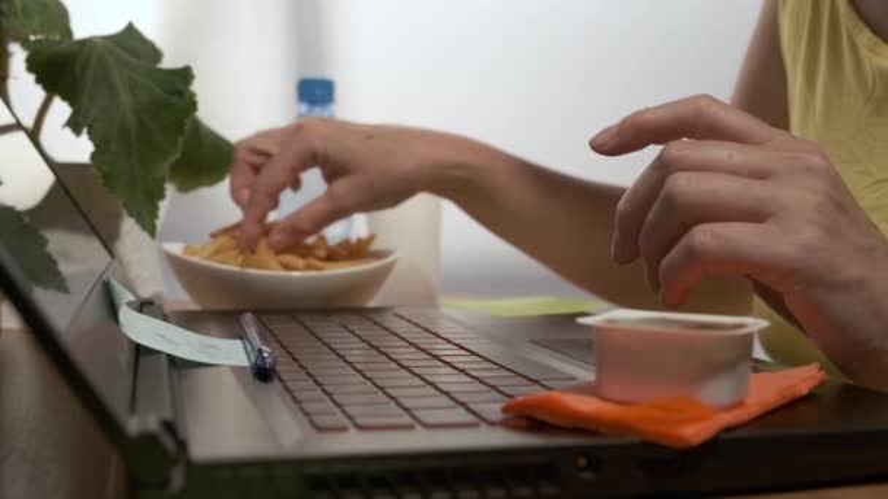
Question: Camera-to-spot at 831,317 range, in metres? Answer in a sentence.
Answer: In this image, the depth of the spot at 831,317 is roughly 0.780 m.

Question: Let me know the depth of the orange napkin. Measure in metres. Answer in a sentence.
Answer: The camera's distance to the orange napkin comes out to 0.654 m.

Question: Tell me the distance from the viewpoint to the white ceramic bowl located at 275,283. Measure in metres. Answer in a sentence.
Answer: The estimated depth of the white ceramic bowl located at 275,283 from the camera is 1.058 m.

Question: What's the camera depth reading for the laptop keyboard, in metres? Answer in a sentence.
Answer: Measured from the camera, the laptop keyboard is 0.777 m away.

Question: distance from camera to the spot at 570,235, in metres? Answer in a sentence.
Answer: The z-distance from the camera to the spot at 570,235 is 1.219 m.

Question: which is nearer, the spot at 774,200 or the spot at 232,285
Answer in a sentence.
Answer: Of the spot at 774,200 and the spot at 232,285, the one in front from the camera's view is the spot at 774,200.

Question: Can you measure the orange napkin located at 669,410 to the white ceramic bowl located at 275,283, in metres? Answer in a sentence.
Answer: Going straight from the orange napkin located at 669,410 to the white ceramic bowl located at 275,283 covers 0.464 m.

